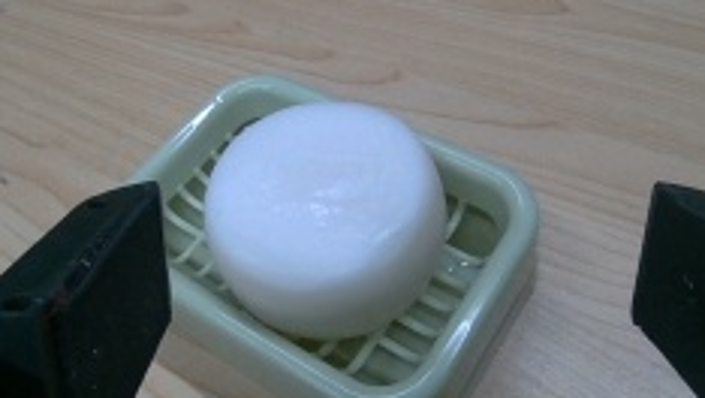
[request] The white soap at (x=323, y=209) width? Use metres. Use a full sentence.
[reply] Width-wise, the white soap at (x=323, y=209) comes in at 0.063 metres.
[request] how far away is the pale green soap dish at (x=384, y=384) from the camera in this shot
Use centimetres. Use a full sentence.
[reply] The camera is separated from the pale green soap dish at (x=384, y=384) by 17.3 centimetres.
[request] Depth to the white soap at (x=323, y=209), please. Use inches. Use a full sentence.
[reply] The white soap at (x=323, y=209) is at a depth of 6.7 inches.
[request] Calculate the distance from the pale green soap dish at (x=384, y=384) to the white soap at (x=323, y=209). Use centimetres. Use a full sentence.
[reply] The real-world distance between the pale green soap dish at (x=384, y=384) and the white soap at (x=323, y=209) is approximately 4.9 centimetres.
